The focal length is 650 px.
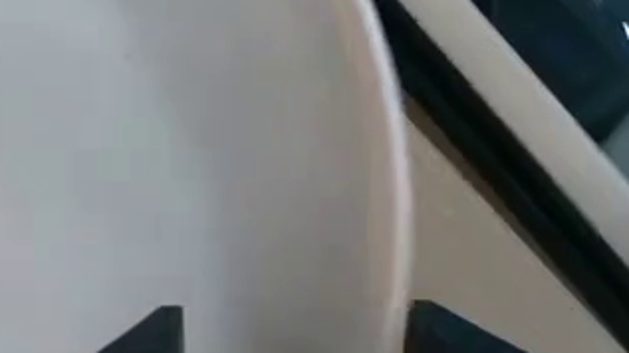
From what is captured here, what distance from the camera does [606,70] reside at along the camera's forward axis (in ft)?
2.093

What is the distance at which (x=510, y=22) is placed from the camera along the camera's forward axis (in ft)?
2.114

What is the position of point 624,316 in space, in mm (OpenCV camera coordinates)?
(131, 60, 288)

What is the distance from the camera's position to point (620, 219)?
293 mm

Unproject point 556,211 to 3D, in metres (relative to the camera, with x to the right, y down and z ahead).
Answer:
(0.103, 0.016, 0.291)

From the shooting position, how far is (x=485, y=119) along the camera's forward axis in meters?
0.295

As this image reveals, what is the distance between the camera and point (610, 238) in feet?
0.952

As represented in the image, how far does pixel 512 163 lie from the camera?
0.964 feet

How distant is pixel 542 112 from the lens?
0.973ft

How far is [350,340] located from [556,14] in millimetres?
592

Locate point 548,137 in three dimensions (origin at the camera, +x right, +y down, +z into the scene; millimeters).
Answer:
(100, -16, 295)

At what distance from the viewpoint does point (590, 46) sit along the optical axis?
2.099ft

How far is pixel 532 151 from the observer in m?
0.293
